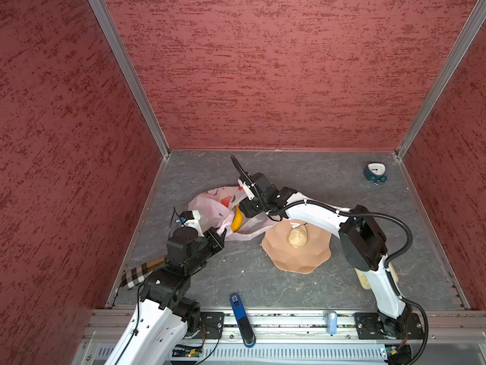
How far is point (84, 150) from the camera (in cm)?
73.5
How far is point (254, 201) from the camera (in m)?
0.814
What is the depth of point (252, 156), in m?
1.218
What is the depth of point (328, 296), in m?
0.817
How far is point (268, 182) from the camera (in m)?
0.740
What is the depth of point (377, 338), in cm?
73.5
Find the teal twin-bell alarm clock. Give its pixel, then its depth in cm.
(371, 170), 110.5 cm
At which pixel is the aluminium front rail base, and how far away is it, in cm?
(280, 338), 74.9 cm
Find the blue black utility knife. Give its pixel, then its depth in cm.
(248, 337), 69.1 cm
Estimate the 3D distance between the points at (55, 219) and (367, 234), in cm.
78.9
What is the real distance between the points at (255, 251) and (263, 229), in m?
0.140
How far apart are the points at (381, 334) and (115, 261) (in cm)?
92.4
